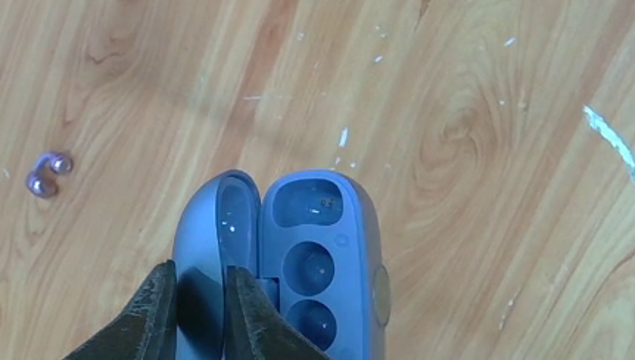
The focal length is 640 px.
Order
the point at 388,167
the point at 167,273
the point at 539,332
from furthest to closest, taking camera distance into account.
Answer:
the point at 388,167
the point at 539,332
the point at 167,273

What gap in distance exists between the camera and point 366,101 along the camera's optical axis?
299 mm

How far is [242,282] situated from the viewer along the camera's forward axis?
126 millimetres

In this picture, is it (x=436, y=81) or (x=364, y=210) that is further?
(x=436, y=81)

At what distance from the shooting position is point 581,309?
0.266 metres

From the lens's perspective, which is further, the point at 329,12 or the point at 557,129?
the point at 329,12

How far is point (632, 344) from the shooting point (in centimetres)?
25.9

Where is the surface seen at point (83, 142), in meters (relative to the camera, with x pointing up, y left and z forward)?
(0.022, 0.136, 0.356)

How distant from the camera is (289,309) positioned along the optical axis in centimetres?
15.0

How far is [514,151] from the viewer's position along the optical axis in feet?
0.909

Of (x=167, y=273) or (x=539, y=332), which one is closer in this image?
(x=167, y=273)

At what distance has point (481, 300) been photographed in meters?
0.278

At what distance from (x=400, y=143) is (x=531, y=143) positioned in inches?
2.07

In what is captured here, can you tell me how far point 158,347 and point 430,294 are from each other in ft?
0.679

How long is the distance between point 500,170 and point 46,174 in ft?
0.814

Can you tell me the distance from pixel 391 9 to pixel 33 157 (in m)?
0.226

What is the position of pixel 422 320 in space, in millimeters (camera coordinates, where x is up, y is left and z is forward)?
(-61, -44, 286)

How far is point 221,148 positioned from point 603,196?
0.169m

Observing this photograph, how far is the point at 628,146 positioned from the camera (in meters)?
0.264

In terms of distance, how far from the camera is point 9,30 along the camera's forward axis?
381 millimetres

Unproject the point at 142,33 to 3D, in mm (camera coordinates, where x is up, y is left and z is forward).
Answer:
(81, 97, 345)

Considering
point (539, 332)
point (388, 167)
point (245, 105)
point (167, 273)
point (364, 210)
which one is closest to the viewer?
point (167, 273)

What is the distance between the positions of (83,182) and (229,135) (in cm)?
9.9
